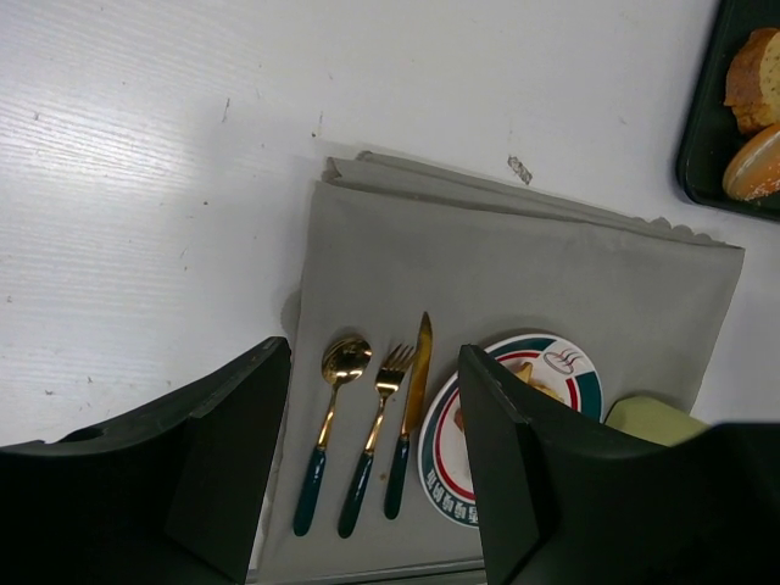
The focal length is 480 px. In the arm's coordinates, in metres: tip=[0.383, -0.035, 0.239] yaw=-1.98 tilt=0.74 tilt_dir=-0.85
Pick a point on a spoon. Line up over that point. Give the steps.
Spoon: at (345, 360)
Spot straight below the gripper: (274, 255)
Offset right in the picture ≈ 0.048 m
Offset up in the picture ≈ -0.084 m
Picture right, in the arm's axes = (cos(yaw), sin(yaw)) = (cos(-1.98), sin(-1.98)) = (-0.398, -0.917)
Picture up, in the arm's axes = (-sin(yaw), cos(yaw)) = (0.917, -0.398)
Move = offset right × picture right + offset up × picture up = 0.048 × (-0.398, -0.917) + (-0.084) × (0.917, -0.398) = (-0.096, -0.011) m
Target = tip + move = (0.383, -0.035) + (-0.096, -0.011) = (0.287, -0.046) m
Length of the move = √((-0.096)² + (-0.011)²) = 0.097 m
Already lined up (within 0.02 m)? 0.097 ≥ 0.02, so no
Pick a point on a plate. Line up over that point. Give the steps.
Plate: at (564, 368)
Spot straight below the gripper: (274, 255)
Offset right in the picture ≈ 0.265 m
Offset up in the picture ≈ -0.119 m
Picture right, in the arm's axes = (cos(yaw), sin(yaw)) = (cos(-1.98), sin(-1.98)) = (-0.398, -0.917)
Picture up, in the arm's axes = (-sin(yaw), cos(yaw)) = (0.917, -0.398)
Move = offset right × picture right + offset up × picture up = 0.265 × (-0.398, -0.917) + (-0.119) × (0.917, -0.398) = (-0.215, -0.196) m
Target = tip + move = (0.383, -0.035) + (-0.215, -0.196) = (0.168, -0.231) m
Length of the move = √((-0.215)² + (-0.196)²) = 0.291 m
Already lined up (within 0.02 m)? 0.291 ≥ 0.02, so no
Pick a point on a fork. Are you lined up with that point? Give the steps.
Fork: at (394, 368)
Spot straight below the gripper: (274, 255)
Offset right in the picture ≈ 0.092 m
Offset up in the picture ≈ -0.100 m
Picture right, in the arm's axes = (cos(yaw), sin(yaw)) = (cos(-1.98), sin(-1.98)) = (-0.398, -0.917)
Picture up, in the arm's axes = (-sin(yaw), cos(yaw)) = (0.917, -0.398)
Move = offset right × picture right + offset up × picture up = 0.092 × (-0.398, -0.917) + (-0.100) × (0.917, -0.398) = (-0.128, -0.045) m
Target = tip + move = (0.383, -0.035) + (-0.128, -0.045) = (0.255, -0.080) m
Length of the move = √((-0.128)² + (-0.045)²) = 0.136 m
Lined up (within 0.02 m)? 0.136 ≥ 0.02, so no
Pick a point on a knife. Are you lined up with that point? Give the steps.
Knife: at (416, 396)
Spot straight below the gripper: (274, 255)
Offset right in the picture ≈ 0.115 m
Offset up in the picture ≈ -0.129 m
Picture right, in the arm's axes = (cos(yaw), sin(yaw)) = (cos(-1.98), sin(-1.98)) = (-0.398, -0.917)
Picture up, in the arm's axes = (-sin(yaw), cos(yaw)) = (0.917, -0.398)
Move = offset right × picture right + offset up × picture up = 0.115 × (-0.398, -0.917) + (-0.129) × (0.917, -0.398) = (-0.164, -0.054) m
Target = tip + move = (0.383, -0.035) + (-0.164, -0.054) = (0.219, -0.089) m
Length of the move = √((-0.164)² + (-0.054)²) = 0.173 m
Lined up (within 0.02 m)? 0.173 ≥ 0.02, so no
